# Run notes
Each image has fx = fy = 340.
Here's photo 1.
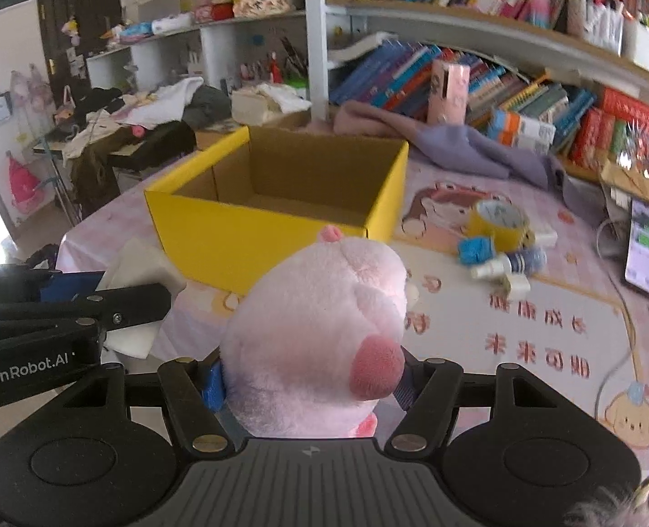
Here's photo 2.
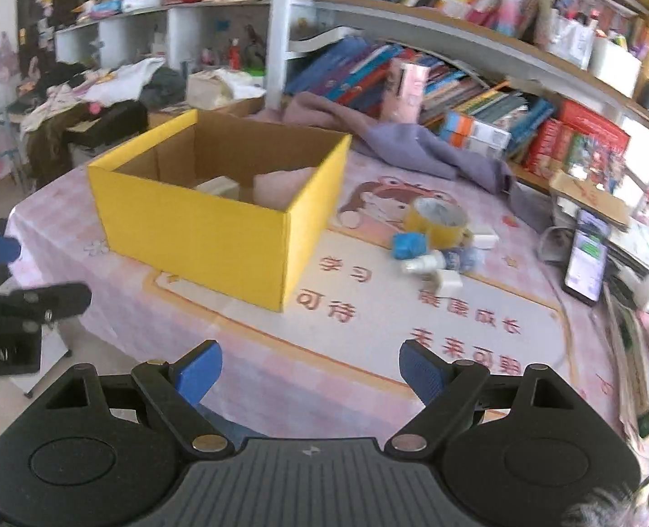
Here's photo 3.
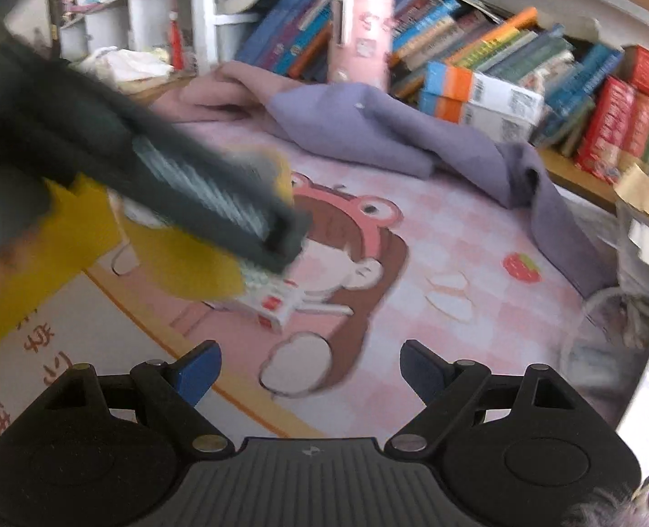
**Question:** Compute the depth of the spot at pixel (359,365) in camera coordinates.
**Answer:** Around 7.2 inches.

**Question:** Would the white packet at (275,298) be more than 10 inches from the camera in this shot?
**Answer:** No.

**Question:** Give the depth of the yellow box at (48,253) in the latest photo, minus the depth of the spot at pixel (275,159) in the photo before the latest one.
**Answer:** -10.3 inches.

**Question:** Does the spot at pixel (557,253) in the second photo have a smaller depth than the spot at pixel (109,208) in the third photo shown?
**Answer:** No.

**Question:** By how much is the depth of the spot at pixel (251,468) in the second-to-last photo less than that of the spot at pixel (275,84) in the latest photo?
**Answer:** 13.0 inches.

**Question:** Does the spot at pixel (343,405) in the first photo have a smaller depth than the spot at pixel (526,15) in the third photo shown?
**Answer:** Yes.

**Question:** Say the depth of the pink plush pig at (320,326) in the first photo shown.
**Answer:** Around 3.8 inches.

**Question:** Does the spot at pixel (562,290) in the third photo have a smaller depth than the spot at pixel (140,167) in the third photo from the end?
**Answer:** Yes.

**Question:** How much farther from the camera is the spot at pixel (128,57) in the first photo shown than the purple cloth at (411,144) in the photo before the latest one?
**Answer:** 16.0 inches.

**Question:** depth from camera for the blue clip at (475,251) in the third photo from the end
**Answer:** Around 15.2 inches.

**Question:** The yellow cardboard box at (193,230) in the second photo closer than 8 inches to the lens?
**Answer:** No.

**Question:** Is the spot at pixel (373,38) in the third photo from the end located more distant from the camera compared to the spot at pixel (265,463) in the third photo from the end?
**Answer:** Yes.

